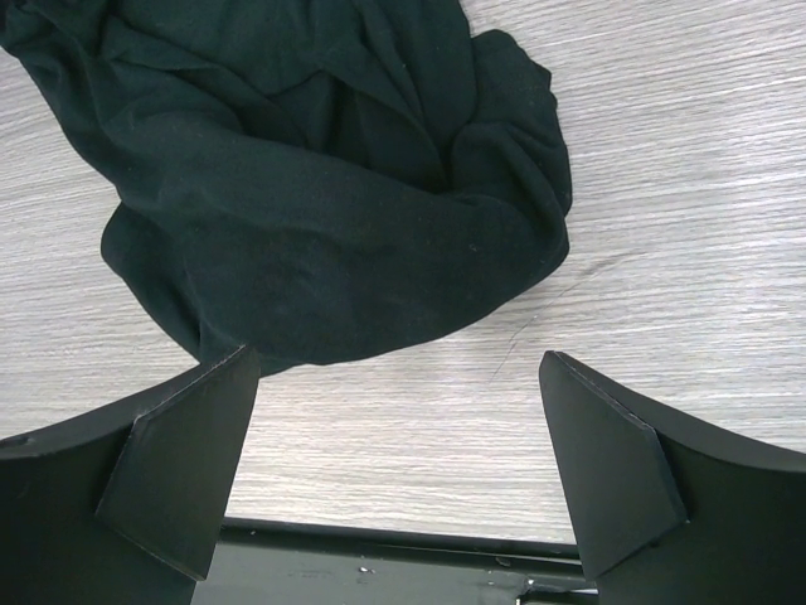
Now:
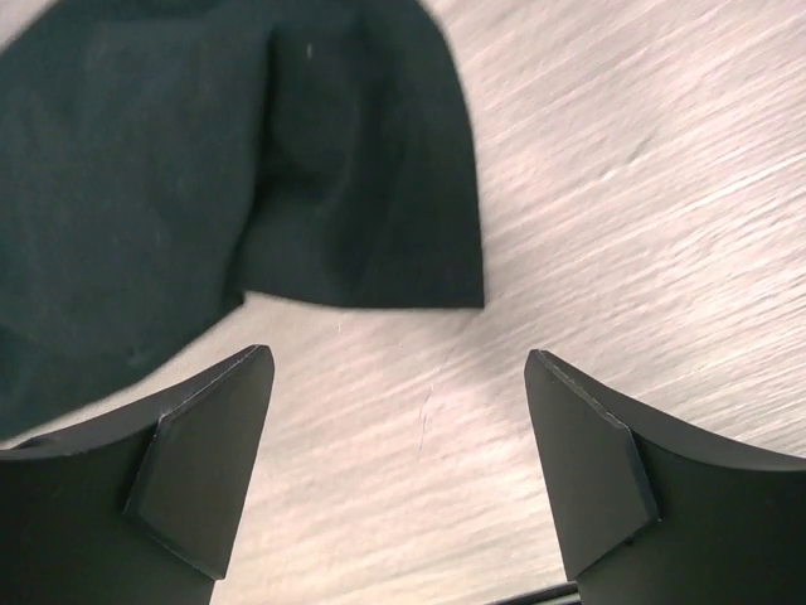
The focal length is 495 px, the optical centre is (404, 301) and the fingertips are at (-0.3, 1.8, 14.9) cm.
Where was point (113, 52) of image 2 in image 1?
out of view
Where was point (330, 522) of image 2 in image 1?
[372, 414]
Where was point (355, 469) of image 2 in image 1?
[422, 371]
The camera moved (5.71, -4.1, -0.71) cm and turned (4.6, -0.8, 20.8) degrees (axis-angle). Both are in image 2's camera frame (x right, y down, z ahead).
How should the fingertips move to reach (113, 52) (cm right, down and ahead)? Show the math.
Match in image 1: out of view, so can't triangulate
Estimated depth: about 25.2 cm
Right of the camera: about -15.0 cm
Down from the camera: about -12.9 cm
From the fingertips = (right, down, depth) - fingertips = (-15.0, -12.9, 25.2) - (-0.3, 1.8, 14.9) = (-14.7, -14.7, 10.3) cm
If I closed now, would that point be between the fingertips? no
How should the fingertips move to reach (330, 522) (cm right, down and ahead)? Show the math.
Match in image 1: (372, 414)
Lens distortion: small
Corrected for the turn = (372, 414) rotated by (-4.6, 0.8, -20.8) degrees = (429, 459)
Parallax in x = 429 - 330 = 99 px
Pixels from centre = 429 - 404 = 25 px
Depth = (focal length * move right - pixels from centre * move ahead) / parallax = (495 * 5.71 - 25 * (-0.71)) / 99 = (2826.45 - (-17.75)) / 99 = 2844.2 / 99 = 28.7 cm
Right of the camera = (x - centre x) * depth / focal length = (330 - 404) * 28.7 / 495 = -4.3 cm
Down from the camera = (y - centre y) * depth / focal length = (522 - 301) * 28.7 / 495 = 12.8 cm
From the fingertips = (right, down, depth) - fingertips = (-4.3, 12.8, 28.7) - (-0.3, 1.8, 14.9) = (-4.0, 11.0, 13.8) cm
If I closed now, would that point be between the fingertips? no
